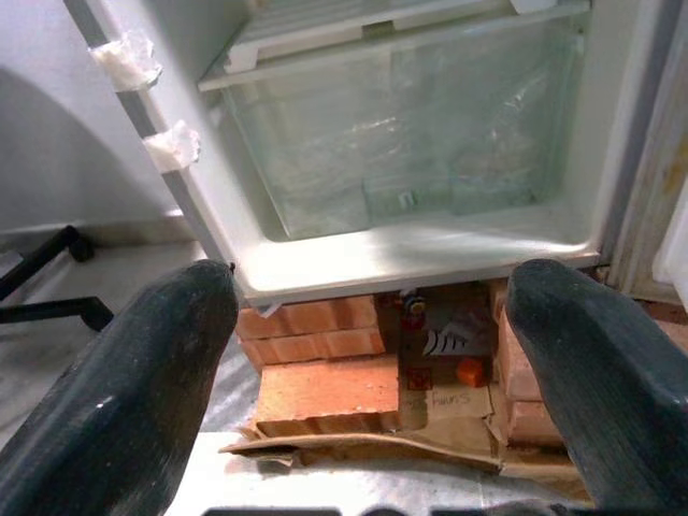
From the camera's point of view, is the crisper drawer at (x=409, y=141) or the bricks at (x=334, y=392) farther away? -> the bricks
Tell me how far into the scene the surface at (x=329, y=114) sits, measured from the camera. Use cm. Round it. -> 47 cm
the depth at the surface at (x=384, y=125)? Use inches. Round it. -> 19 in
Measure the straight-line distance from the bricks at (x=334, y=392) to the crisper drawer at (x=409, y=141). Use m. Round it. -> 0.36 m
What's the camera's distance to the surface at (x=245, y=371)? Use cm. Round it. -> 76 cm
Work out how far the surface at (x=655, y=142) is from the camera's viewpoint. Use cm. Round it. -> 34 cm
